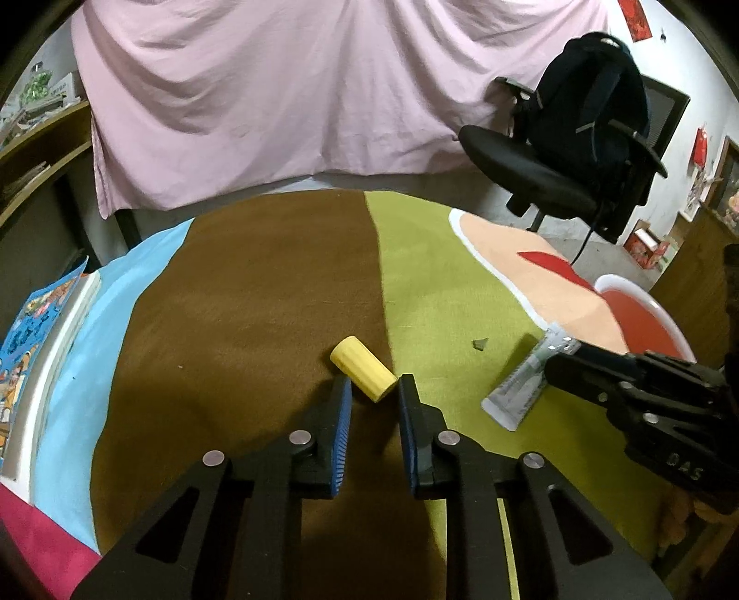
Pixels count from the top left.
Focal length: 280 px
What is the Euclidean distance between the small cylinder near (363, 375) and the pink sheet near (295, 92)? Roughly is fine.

84 centimetres.

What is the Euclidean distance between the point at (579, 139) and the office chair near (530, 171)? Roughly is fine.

18 centimetres.

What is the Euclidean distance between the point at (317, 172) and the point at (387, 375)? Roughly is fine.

90 centimetres.

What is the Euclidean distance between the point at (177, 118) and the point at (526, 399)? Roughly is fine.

96 centimetres.

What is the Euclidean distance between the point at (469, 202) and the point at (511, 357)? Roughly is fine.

109 centimetres.

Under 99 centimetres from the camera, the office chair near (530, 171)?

Yep.

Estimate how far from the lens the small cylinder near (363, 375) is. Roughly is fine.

11 centimetres.

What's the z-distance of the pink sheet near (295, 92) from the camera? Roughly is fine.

61 centimetres.

